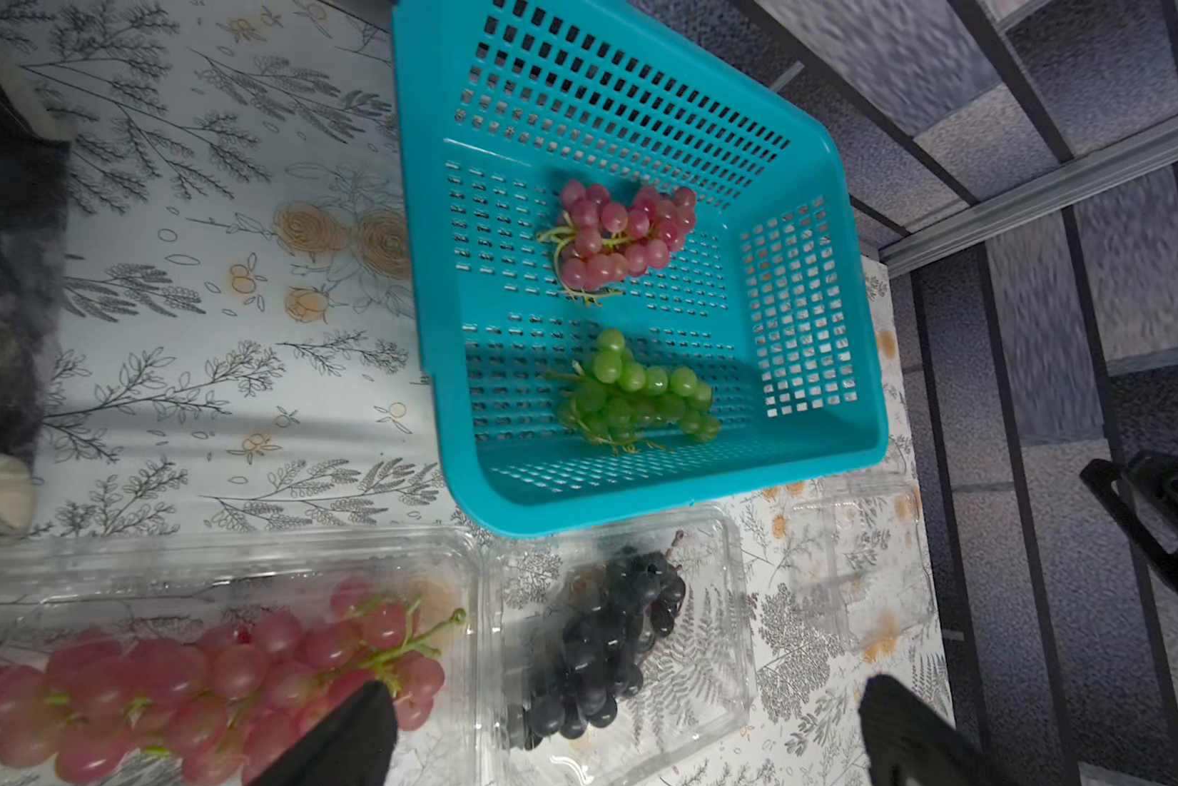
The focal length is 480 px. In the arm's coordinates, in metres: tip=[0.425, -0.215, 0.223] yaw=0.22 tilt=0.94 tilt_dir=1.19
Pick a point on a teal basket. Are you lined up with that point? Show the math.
Teal basket: at (545, 93)
Where the gripper would land, going straight down: (405, 624)
Offset right in the picture ~ 0.045 m
Offset up in the picture ~ 0.287 m
Picture right, in the arm's axes = (cos(yaw), sin(yaw)) = (cos(0.22), sin(0.22)) = (0.976, 0.218)
Picture up, in the arm's axes = (-sin(yaw), cos(yaw)) = (-0.218, 0.976)
Move = offset right * picture right + offset up * picture up = 0.045 * (0.976, 0.218) + 0.287 * (-0.218, 0.976) = (-0.019, 0.290) m
New position = tip + move = (0.425, -0.215) + (-0.019, 0.290) = (0.406, 0.075) m
Distance to move = sqrt((-0.019)**2 + 0.290**2) = 0.291 m
Lined up (within 0.02 m)? 0.291 >= 0.02, so no
